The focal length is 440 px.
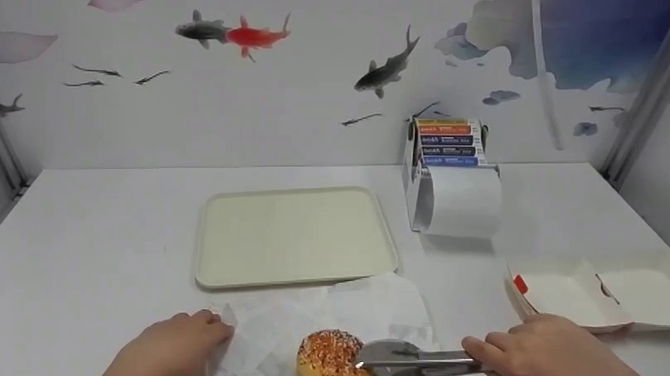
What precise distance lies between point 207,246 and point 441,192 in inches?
14.58

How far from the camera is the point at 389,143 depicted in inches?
34.64

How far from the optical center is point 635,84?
0.847 metres

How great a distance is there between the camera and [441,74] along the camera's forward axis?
815 mm

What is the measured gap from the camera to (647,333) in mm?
599

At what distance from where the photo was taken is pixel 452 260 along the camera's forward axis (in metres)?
0.703

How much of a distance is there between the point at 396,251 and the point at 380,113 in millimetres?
284

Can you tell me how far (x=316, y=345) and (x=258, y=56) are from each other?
501mm

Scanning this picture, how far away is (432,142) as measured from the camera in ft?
2.472

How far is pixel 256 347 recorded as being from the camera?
55.0 centimetres

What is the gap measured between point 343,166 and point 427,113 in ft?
0.617

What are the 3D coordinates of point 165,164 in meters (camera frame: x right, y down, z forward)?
(-0.337, -0.046, 0.851)

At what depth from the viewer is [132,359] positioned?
1.323 ft

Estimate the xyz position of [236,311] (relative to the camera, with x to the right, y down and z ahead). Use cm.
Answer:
(-13.6, 17.0, 59.4)

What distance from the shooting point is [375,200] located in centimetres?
80.2

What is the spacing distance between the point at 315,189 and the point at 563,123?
49.5cm

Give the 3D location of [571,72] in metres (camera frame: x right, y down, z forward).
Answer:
(0.417, -0.205, 0.827)

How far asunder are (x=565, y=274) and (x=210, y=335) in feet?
1.679
